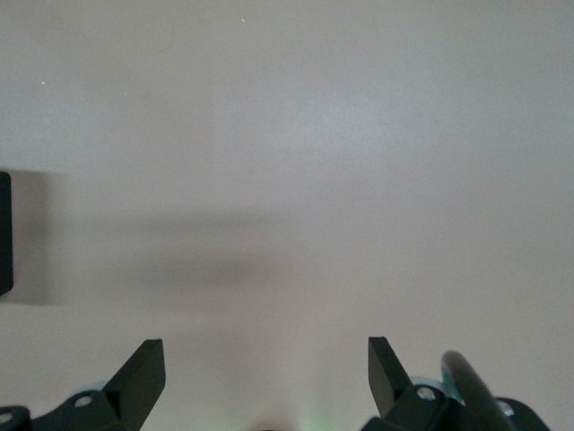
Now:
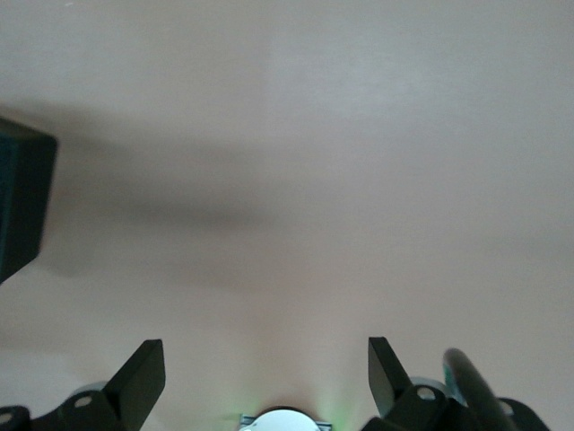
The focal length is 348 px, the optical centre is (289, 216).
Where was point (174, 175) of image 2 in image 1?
[140, 215]
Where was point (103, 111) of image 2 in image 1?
[74, 166]
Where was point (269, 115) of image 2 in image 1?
[217, 153]
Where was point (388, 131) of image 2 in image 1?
[321, 155]
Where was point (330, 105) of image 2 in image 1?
[268, 139]
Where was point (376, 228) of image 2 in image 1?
[325, 242]
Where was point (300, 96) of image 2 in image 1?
[242, 135]
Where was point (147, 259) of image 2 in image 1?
[121, 294]
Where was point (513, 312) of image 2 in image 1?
[465, 306]
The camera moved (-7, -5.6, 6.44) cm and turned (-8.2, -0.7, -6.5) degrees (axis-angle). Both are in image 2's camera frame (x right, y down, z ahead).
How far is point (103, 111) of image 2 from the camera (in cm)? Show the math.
In image 1: (74, 166)
Lens distortion: small
Without the rotation = (74, 166) rotated by (8.2, 0.7, 6.5) degrees = (82, 90)
Shift in x = 82 - 103 = -21 px
Pixels from centre = 82 - 289 = -207 px
Depth = (focal length × move right - pixels from centre × move ahead) / shift = (348 × (-7) - (-207) × 6.44) / (-21) = (-2436 - (-1333.08)) / (-21) = -1102.92 / (-21) = 52.5 cm
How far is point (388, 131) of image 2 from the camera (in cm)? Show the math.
In image 1: (321, 155)
Lens distortion: small
Without the rotation = (321, 155) rotated by (8.2, 0.7, 6.5) degrees = (336, 106)
Shift in x = 336 - 388 = -52 px
Pixels from centre = 336 - 289 = 47 px
Depth = (focal length × move right - pixels from centre × move ahead) / shift = (348 × (-7) - 47 × 6.44) / (-52) = (-2436 - 302.68) / (-52) = -2738.68 / (-52) = 52.7 cm
